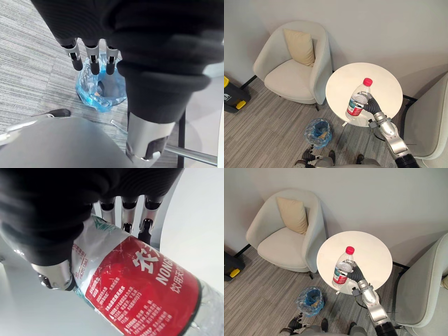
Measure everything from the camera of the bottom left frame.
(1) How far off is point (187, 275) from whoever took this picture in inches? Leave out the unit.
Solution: 3.3
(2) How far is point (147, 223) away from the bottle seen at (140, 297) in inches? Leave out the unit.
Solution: 3.8
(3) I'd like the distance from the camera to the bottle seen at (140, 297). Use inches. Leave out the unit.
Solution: 3.1
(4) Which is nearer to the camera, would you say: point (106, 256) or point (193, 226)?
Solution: point (106, 256)
